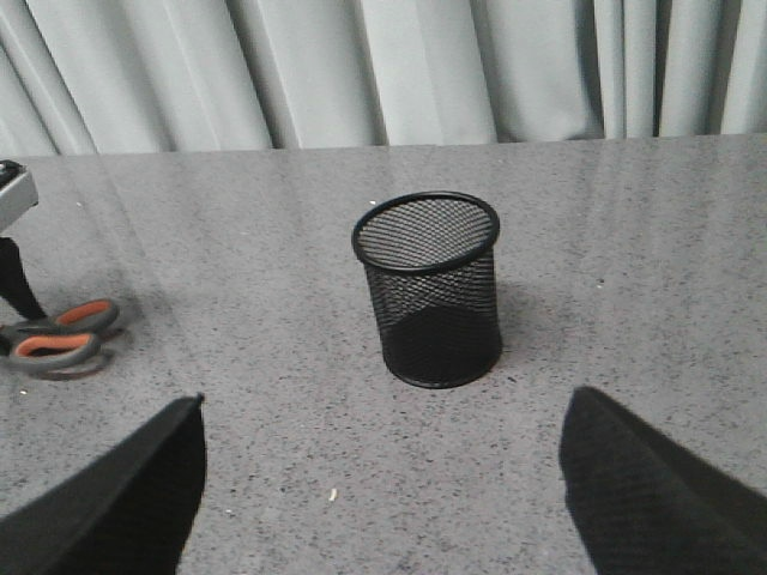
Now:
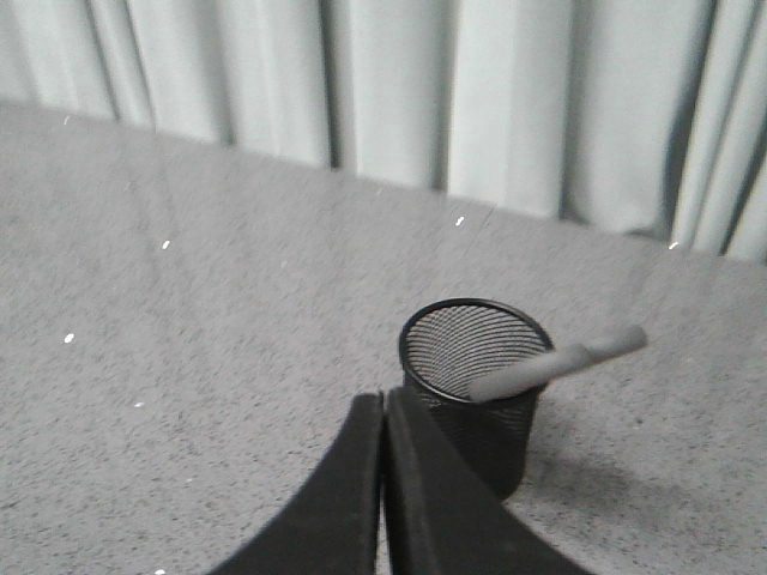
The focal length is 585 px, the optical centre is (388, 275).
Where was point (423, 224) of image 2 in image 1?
[371, 173]
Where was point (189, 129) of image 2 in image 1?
[129, 144]
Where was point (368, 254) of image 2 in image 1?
[323, 208]
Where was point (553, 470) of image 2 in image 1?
[528, 336]
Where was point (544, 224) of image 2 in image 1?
[485, 148]
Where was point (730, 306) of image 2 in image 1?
[668, 174]
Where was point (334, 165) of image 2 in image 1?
[276, 147]
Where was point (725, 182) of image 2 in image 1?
[640, 67]
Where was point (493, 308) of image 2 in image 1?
[436, 198]
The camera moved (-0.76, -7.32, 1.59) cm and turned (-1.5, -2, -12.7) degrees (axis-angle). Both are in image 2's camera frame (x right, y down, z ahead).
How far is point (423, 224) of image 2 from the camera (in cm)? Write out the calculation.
Same point in image 1: (371, 173)
Lens distortion: small
Without the rotation = (371, 173) rotated by (1.5, 2, 12.7) degrees = (416, 158)
Disparity in y = 158 - 224 = -66 px
Pixels from centre = 158 - 275 = -117 px
Depth = (focal length * move down - pixels from centre * move ahead) / disparity = (585 * (-7.32) - (-117) * 1.59) / (-66) = (-4282.2 - (-186.03)) / (-66) = -4096.17 / (-66) = 62.1 cm
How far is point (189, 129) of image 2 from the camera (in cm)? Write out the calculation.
Same point in image 1: (129, 144)
Lens distortion: small
Without the rotation = (129, 144) rotated by (1.5, 2, 12.7) degrees = (187, 79)
Disparity in y = 79 - 129 = -50 px
Pixels from centre = 79 - 275 = -196 px
Depth = (focal length * move down - pixels from centre * move ahead) / disparity = (585 * (-7.32) - (-196) * 1.59) / (-50) = (-4282.2 - (-311.64)) / (-50) = -3970.56 / (-50) = 79.4 cm
